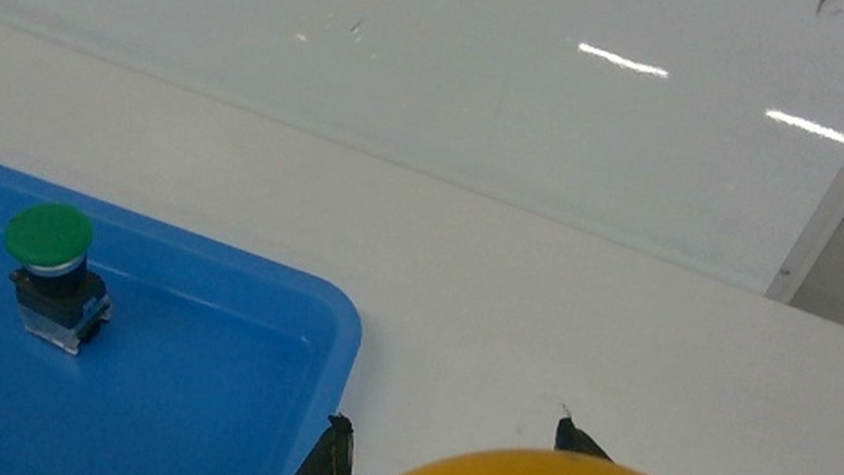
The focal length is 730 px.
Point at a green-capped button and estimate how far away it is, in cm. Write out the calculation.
Position in the image: (47, 235)
Edge pixels: (6, 234), (92, 234)
Size in the image = 92 - 6 = 86 px
Actual size: about 3.6 cm
Distance = focal length * actual size / size in the image = 730 * 3.6 / 86 = 30.6 cm
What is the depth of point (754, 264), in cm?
53.8
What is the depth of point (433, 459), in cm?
37.9
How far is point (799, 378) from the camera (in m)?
0.48
